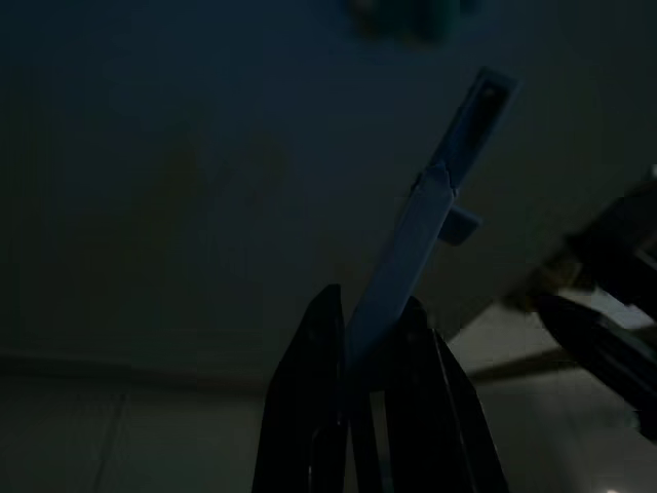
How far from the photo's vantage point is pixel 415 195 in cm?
10.1

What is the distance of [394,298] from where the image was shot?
0.298ft

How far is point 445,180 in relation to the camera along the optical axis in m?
0.102

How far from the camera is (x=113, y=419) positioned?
82.0 centimetres

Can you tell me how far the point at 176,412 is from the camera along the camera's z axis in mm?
850

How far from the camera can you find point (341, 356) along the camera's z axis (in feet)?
0.277
